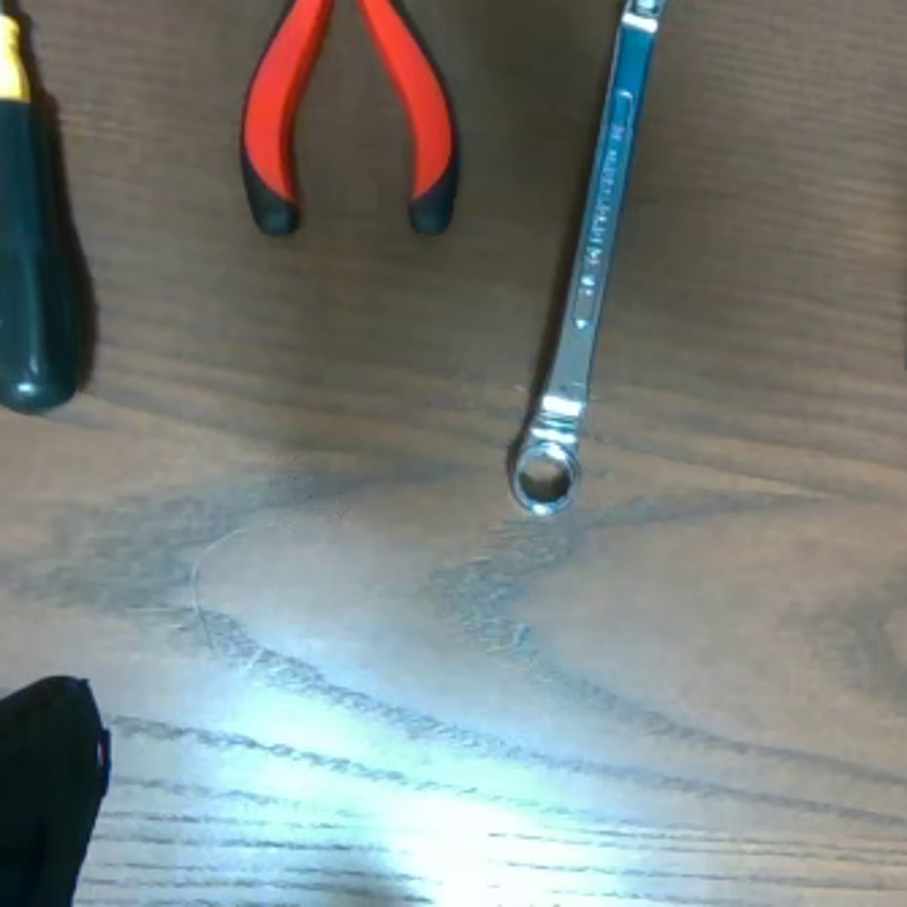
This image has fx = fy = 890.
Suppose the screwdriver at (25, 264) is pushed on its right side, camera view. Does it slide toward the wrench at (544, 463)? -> no
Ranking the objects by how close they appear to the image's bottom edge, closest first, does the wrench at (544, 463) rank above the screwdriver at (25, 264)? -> yes
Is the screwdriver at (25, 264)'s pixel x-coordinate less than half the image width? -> yes
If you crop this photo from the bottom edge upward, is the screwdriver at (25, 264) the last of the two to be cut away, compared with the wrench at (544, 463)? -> yes
